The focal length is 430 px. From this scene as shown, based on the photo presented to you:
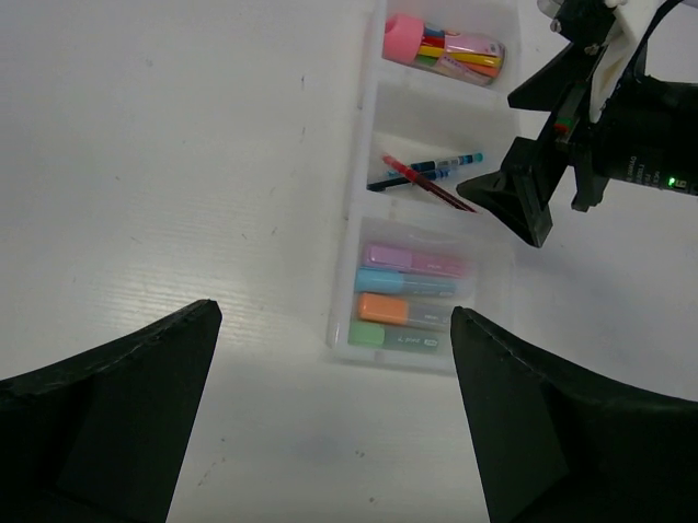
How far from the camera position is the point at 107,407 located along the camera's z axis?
8.4 centimetres

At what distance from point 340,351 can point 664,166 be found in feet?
0.739

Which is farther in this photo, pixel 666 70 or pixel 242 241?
pixel 666 70

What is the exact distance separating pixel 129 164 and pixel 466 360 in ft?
1.154

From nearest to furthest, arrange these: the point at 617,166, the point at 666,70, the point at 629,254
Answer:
the point at 617,166
the point at 629,254
the point at 666,70

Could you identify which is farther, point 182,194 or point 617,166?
point 182,194

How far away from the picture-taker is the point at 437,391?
0.401m

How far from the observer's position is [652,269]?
0.494m

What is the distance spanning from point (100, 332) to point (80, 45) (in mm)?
257

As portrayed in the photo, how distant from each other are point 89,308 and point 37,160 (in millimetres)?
132

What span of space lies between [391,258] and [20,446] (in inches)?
13.59

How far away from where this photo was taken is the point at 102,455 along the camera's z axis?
0.082 m

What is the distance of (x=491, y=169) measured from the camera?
458 mm

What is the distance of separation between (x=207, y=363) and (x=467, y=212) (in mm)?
271

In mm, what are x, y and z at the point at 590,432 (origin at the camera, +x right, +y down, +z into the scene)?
(36, 25, 63)

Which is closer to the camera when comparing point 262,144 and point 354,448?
point 354,448

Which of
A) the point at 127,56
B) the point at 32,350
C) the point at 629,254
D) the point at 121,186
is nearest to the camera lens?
the point at 32,350

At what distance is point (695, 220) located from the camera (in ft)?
1.726

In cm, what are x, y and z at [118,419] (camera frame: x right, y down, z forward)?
(-4.7, 3.3, 8.8)

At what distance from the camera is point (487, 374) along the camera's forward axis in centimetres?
10.9

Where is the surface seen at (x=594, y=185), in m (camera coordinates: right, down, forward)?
(0.149, -0.046, 0.260)

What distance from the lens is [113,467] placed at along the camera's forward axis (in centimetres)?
8.6

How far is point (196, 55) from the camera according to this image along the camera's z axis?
40.8 centimetres
